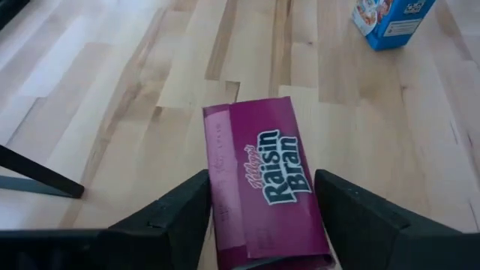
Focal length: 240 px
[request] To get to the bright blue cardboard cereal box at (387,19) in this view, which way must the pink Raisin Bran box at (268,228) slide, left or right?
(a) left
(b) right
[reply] b
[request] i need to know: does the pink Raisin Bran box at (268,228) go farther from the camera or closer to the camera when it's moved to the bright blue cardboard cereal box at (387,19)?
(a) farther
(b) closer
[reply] a
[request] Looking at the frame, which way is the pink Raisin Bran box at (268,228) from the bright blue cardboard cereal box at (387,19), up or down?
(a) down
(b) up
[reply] a
